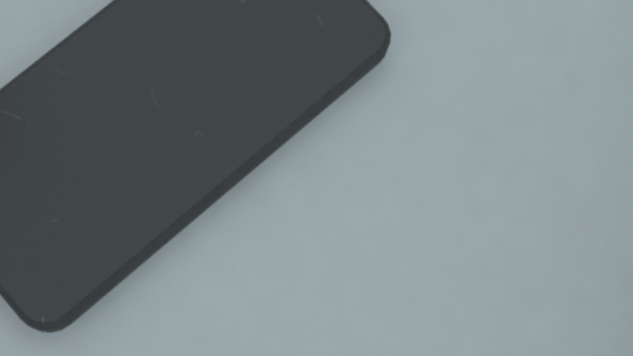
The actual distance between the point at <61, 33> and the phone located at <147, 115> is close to 4.2 cm.
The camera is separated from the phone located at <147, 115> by 27.3 cm.
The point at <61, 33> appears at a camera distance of 28.7 cm.
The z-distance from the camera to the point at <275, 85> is 27.9 cm.
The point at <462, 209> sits 28.2 cm from the camera.
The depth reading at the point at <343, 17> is 28.7 cm.
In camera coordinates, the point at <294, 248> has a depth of 27.4 cm.
